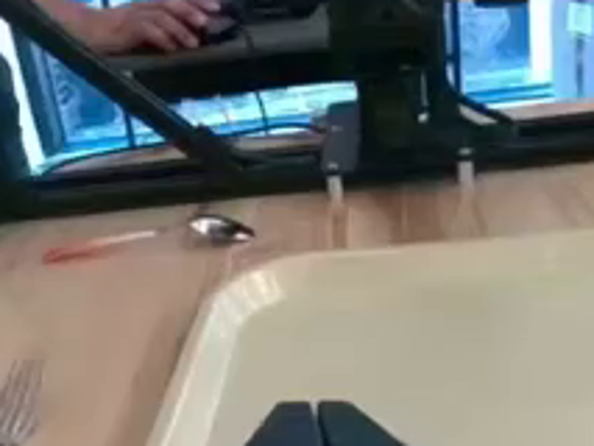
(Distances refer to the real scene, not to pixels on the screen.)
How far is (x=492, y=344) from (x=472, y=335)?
15mm

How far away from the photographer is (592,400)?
44.9cm

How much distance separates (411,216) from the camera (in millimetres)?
701

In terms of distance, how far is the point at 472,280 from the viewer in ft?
1.916

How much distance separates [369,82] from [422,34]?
60mm

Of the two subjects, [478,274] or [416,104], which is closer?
[478,274]

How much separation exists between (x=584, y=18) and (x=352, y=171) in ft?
9.785

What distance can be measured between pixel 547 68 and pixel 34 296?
126.42 inches

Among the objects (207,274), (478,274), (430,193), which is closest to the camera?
(478,274)

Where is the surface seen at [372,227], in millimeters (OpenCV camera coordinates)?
(56, 4, 693)

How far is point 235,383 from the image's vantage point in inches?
19.73

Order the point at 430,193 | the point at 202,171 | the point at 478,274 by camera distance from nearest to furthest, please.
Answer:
the point at 478,274 → the point at 430,193 → the point at 202,171

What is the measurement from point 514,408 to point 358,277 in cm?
16.9

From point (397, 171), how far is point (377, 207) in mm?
51

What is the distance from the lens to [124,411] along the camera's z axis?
49.3cm

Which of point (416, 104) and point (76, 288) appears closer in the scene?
point (76, 288)

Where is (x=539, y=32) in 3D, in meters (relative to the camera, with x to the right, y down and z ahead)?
(0.914, -0.719, 3.560)

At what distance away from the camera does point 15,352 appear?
0.574 m

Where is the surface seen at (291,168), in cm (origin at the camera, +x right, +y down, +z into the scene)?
(-0.6, -4.5, 78.0)

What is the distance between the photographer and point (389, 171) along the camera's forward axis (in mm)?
765

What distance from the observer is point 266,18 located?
3.682 feet

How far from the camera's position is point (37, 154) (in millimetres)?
869
